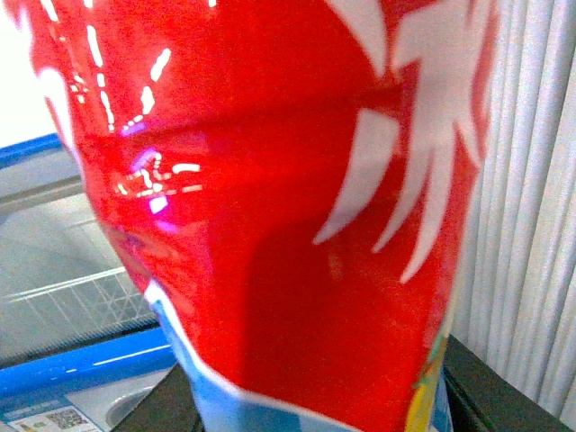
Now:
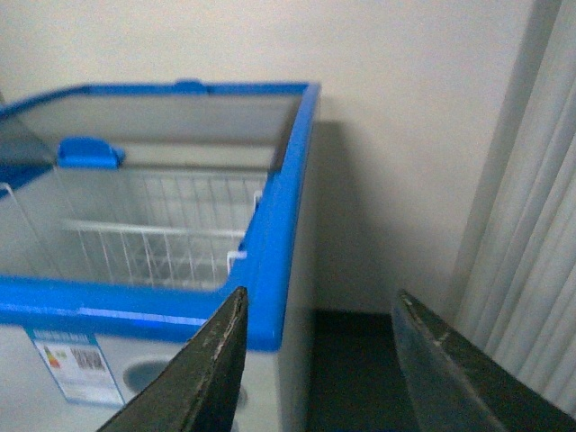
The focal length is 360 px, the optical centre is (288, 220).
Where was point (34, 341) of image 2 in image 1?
[8, 423]
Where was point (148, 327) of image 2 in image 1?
[112, 370]
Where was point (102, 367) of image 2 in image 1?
[83, 420]
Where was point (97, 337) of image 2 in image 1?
[69, 396]
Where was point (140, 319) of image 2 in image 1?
[102, 366]
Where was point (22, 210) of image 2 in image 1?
out of view
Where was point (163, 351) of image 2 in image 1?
[134, 386]
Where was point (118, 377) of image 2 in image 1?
[101, 423]
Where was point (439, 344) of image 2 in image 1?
on the gripper
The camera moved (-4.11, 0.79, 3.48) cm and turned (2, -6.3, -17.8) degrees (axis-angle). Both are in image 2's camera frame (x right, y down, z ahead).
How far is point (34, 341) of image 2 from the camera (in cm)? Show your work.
Match in image 1: (8, 423)
Lens distortion: small
Without the rotation = (8, 423) rotated by (-2, 6.3, 17.8) degrees = (17, 338)
Shift in x = 17 - 34 = -17 px
Pixels from centre = 17 - 288 = -271 px
Depth = (focal length * move right - pixels from centre * move ahead) / shift = (360 * (-4.11) - (-271) * 3.48) / (-17) = (-1479.6 - (-943.08)) / (-17) = -536.52 / (-17) = 31.6 cm
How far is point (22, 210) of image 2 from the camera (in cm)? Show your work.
Match in image 1: out of view, so can't triangulate
Depth by eye: about 57.2 cm
